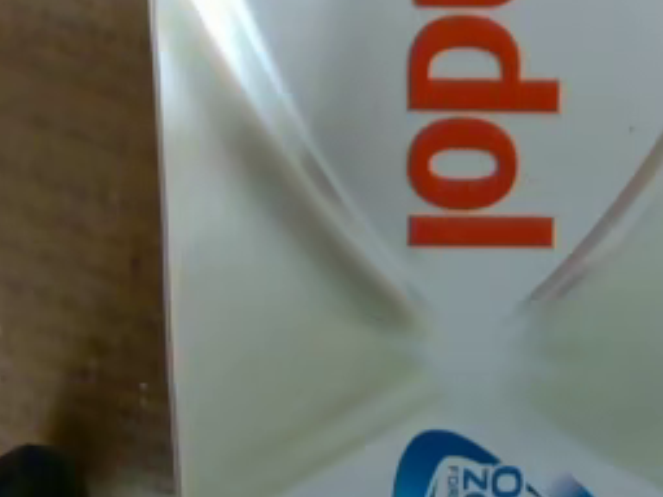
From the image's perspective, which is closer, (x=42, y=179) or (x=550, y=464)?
(x=550, y=464)

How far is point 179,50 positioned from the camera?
0.064 m

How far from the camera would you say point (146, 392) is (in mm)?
101

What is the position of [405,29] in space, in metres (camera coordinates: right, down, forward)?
(0.006, -0.016, 0.062)

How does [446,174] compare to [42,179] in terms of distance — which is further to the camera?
[42,179]

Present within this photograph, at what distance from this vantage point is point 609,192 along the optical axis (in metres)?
0.063

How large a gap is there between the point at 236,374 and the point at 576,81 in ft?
0.117

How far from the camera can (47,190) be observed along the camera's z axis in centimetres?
9.5

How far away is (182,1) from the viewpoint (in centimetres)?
6.3

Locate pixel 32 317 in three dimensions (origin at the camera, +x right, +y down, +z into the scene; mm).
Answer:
(-33, 7, 99)

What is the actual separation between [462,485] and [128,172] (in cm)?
4.9

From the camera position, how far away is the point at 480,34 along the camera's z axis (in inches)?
2.40

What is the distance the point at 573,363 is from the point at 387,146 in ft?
0.076

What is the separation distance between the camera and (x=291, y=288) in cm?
6.8

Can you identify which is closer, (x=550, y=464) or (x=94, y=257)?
(x=550, y=464)

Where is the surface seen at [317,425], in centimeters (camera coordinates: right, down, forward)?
(-0.1, 1.4, 7.1)

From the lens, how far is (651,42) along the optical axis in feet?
0.196

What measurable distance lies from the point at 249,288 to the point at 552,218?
0.025m

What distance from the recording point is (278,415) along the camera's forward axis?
0.234 ft
